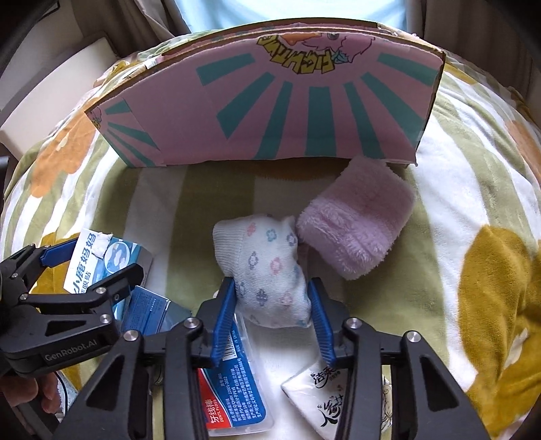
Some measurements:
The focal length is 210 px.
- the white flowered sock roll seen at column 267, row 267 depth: 4.1 in
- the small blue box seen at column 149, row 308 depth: 4.4 in
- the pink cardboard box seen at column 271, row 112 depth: 4.8 in
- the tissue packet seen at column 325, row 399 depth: 3.0 in
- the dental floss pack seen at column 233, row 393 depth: 3.3 in
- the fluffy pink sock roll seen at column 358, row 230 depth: 4.0 in
